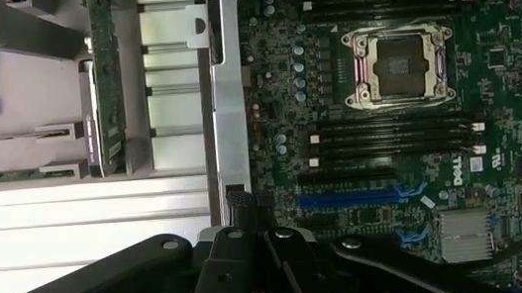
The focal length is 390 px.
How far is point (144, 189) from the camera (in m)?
0.372
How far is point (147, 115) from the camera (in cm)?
36.9
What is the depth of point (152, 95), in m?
0.372
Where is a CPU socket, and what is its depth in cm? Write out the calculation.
Pixel: (398, 61)
Edge pixels: (355, 69), (444, 63)
Size in pixels = sqrt((444 - 355)^2 + (69 - 63)^2) = 89 px
Actual size ≈ 8.3 cm
Distance = focal length * actual size / size in pixels = 390 * 8.3 / 89 = 36.4 cm
